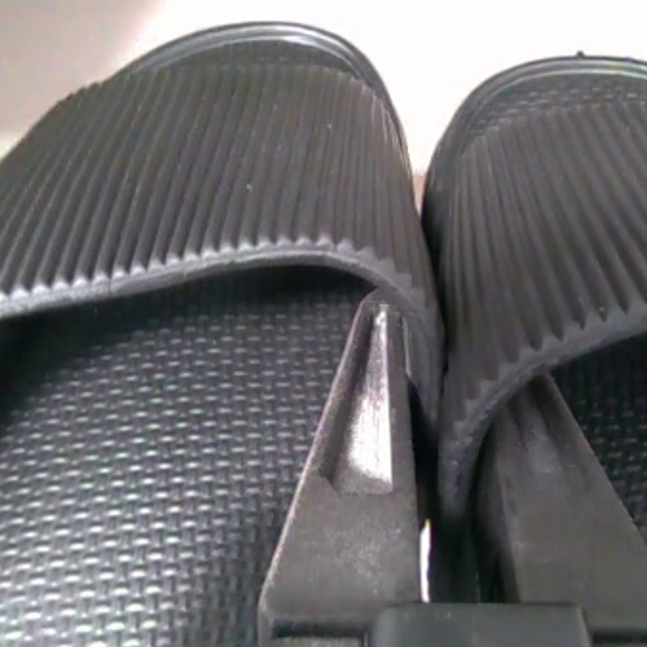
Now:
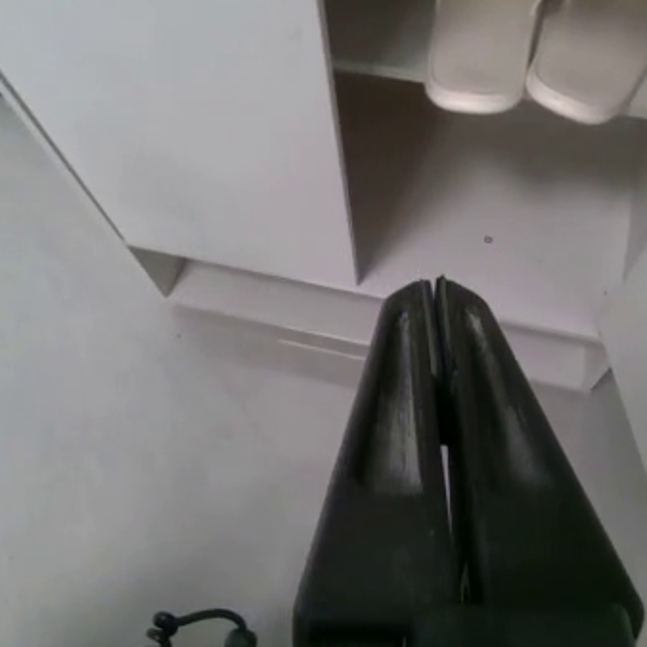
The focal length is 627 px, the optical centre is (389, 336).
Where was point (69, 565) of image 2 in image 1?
out of view
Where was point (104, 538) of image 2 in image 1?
out of view
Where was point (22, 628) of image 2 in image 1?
out of view
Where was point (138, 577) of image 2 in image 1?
out of view
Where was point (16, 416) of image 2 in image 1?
out of view
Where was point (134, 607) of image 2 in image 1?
out of view
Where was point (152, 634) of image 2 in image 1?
out of view
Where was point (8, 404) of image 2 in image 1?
out of view
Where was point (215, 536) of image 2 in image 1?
out of view
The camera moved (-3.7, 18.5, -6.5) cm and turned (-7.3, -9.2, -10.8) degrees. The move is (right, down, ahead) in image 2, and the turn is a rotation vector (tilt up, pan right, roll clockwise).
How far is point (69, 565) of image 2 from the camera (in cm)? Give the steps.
In image 1: out of view, so can't triangulate
Depth by eye ≈ 77.4 cm
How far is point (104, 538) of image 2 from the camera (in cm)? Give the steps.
In image 1: out of view, so can't triangulate
Depth by eye ≈ 78.1 cm
